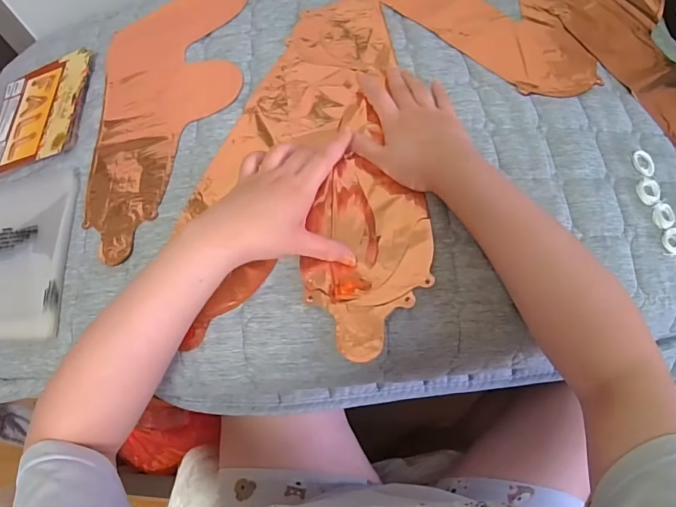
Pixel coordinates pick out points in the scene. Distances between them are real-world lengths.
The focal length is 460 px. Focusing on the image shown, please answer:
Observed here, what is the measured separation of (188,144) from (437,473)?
558 millimetres

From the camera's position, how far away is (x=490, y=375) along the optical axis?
0.586 metres

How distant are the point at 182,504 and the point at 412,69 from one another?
694mm

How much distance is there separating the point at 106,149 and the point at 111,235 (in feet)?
0.413

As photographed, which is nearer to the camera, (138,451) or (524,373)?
(524,373)

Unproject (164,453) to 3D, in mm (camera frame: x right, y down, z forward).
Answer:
(-281, 329, 674)

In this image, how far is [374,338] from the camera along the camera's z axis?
0.399m

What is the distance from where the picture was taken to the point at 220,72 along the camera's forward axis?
536 millimetres

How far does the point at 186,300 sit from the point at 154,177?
203 mm

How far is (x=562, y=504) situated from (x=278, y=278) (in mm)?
470

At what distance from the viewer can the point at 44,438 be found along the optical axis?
1.001 ft

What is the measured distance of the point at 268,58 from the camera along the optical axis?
21.13 inches

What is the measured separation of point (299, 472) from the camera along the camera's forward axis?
1.750 ft

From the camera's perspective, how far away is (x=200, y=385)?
43.3 centimetres

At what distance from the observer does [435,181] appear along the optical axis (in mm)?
429

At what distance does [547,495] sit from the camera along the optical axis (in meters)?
0.501

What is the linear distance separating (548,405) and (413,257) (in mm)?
405

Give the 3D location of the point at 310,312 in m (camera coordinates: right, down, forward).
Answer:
(-0.025, 0.053, 0.419)

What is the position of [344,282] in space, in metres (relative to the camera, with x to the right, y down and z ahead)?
(0.006, 0.027, 0.424)
